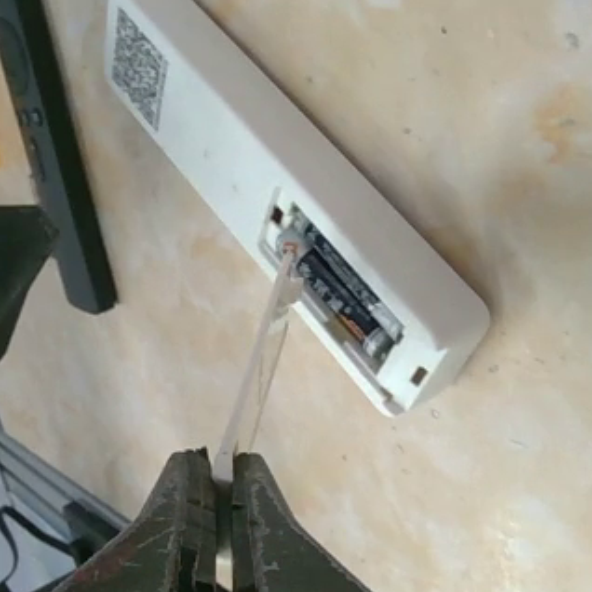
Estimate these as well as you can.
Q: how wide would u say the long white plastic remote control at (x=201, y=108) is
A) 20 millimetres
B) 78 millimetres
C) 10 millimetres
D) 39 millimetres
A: D) 39 millimetres
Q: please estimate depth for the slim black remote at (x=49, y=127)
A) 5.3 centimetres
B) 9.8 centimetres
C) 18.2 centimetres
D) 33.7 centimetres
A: D) 33.7 centimetres
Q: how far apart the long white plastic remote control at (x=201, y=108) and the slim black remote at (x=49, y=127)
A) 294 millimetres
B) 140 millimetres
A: B) 140 millimetres
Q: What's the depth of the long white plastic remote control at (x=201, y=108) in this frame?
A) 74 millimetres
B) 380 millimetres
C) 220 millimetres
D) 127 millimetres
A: C) 220 millimetres
